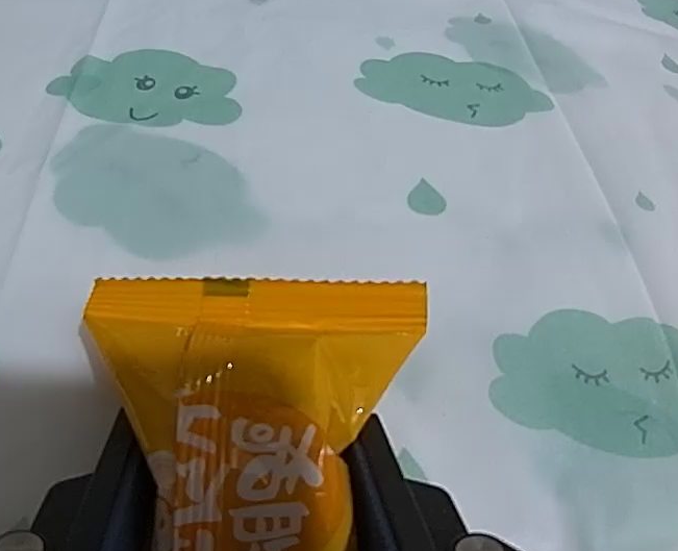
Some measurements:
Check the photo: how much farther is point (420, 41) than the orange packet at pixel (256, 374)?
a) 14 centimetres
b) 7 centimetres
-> a) 14 centimetres
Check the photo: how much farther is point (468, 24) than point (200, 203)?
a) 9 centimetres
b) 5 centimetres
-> a) 9 centimetres
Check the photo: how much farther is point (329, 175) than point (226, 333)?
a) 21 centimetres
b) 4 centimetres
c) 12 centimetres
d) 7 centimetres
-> d) 7 centimetres
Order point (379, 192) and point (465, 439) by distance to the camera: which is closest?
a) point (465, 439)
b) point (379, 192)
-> a) point (465, 439)
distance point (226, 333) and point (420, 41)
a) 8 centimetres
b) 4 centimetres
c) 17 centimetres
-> c) 17 centimetres
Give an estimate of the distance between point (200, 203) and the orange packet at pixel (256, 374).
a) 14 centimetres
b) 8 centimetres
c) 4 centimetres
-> b) 8 centimetres
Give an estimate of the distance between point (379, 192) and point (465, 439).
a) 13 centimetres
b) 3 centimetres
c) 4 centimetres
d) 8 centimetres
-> d) 8 centimetres
